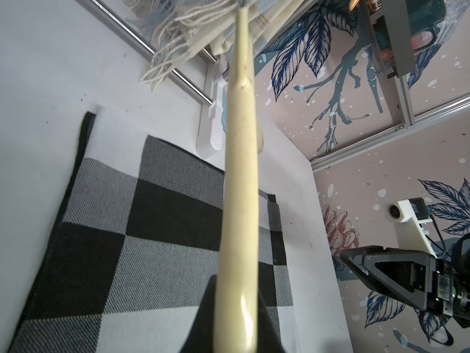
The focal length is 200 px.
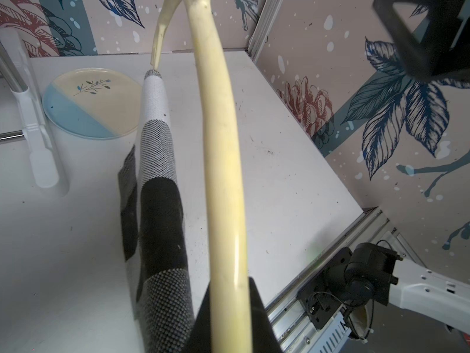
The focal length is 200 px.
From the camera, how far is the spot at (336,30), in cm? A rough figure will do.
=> 58
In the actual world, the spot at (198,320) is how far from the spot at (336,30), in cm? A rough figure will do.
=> 75
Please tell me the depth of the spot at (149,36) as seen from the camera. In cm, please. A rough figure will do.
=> 61
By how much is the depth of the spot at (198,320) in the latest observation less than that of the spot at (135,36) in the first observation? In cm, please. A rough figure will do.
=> 27
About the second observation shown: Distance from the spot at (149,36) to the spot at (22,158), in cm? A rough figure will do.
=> 47
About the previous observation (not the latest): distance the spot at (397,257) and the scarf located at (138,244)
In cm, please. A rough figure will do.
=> 34
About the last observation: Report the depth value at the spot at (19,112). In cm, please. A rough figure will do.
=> 36
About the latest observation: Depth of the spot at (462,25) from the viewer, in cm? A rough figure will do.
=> 14
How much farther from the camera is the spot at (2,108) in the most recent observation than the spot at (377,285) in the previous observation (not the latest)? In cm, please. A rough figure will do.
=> 11
